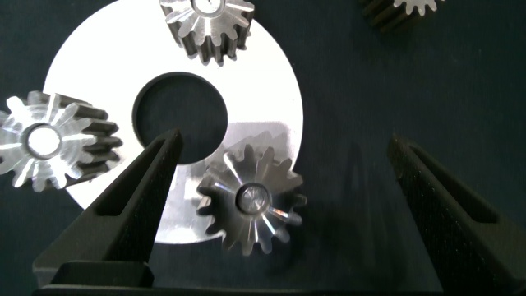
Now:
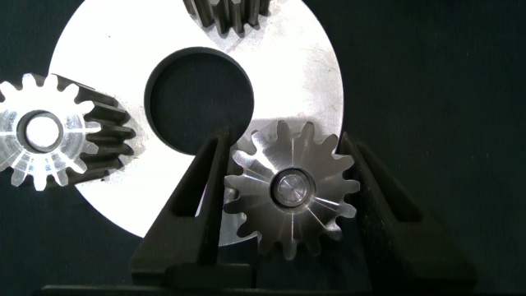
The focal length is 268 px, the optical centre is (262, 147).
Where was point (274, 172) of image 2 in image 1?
[239, 184]
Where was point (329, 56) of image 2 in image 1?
[294, 89]
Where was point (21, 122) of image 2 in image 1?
[25, 132]
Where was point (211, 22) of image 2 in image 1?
[195, 51]
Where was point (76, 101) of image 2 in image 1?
[75, 117]
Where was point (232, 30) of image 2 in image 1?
[212, 59]
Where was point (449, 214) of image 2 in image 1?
[384, 222]
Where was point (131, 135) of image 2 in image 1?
[118, 144]
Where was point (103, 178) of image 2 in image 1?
[90, 180]
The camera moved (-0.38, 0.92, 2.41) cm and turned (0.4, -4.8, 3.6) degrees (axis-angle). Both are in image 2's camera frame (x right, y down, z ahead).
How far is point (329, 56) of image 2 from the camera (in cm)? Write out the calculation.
Match in image 1: (294, 89)
Lens distortion: small
Corrected for the turn = (294, 89) rotated by (-0.4, 4.8, -3.6) degrees = (313, 88)
Shift in y = 88 - 56 = 32 px
Pixels from centre = 88 - 147 = -59 px
Depth = (focal length * move down - pixels from centre * move ahead) / shift = (268 * 0.92 - (-59) * 2.41) / 32 = (246.56 - (-142.19)) / 32 = 388.75 / 32 = 12.1 cm
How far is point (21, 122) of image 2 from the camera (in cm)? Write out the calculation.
Match in image 1: (25, 132)
Lens distortion: small
Corrected for the turn = (25, 132) rotated by (-0.4, 4.8, -3.6) degrees = (62, 148)
Shift in x = 62 - 21 = 41 px
Pixels from centre = 62 - 262 = -200 px
Depth = (focal length * move right - pixels from centre * move ahead) / shift = (268 * (-0.38) - (-200) * 2.41) / 41 = (-101.84 - (-482)) / 41 = 380.16 / 41 = 9.3 cm
